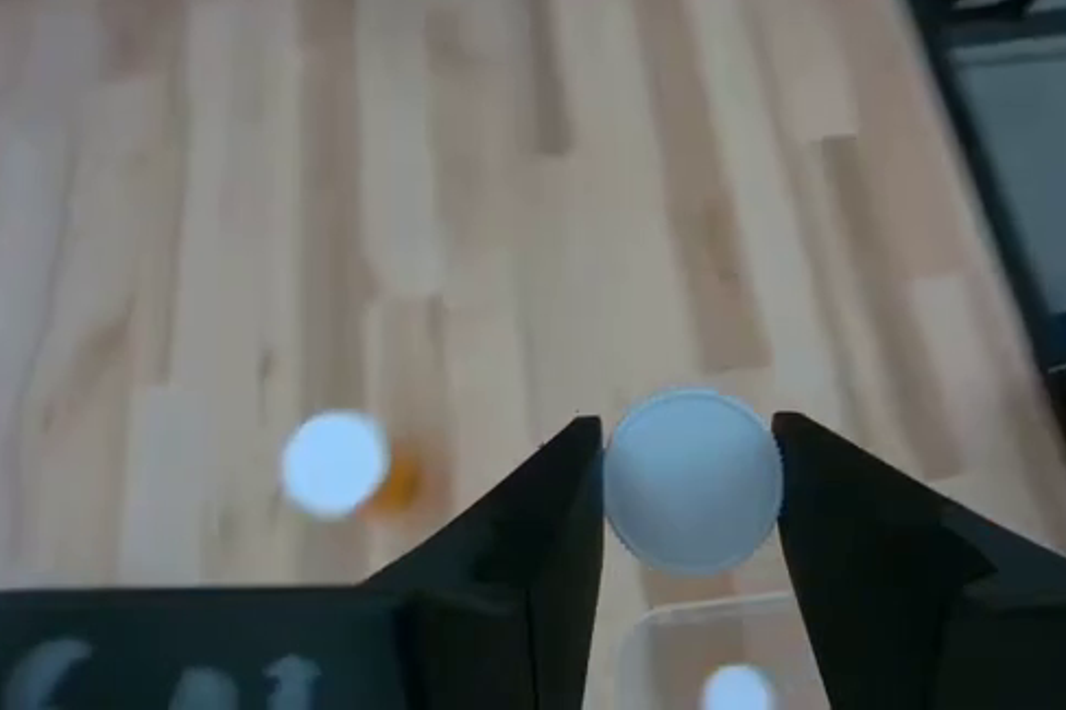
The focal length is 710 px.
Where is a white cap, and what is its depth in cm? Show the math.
Position in the image: (335, 462)
Edge pixels: (294, 502), (375, 422)
Apparent size = √((375 − 294)² + (502 − 422)²) = 114 px
Actual size ≈ 4.8 cm
Depth = focal length × actual size / apparent size = 710 × 4.8 / 114 = 29.9 cm
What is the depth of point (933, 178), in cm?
43.2
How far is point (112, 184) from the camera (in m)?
0.440
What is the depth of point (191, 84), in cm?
46.6
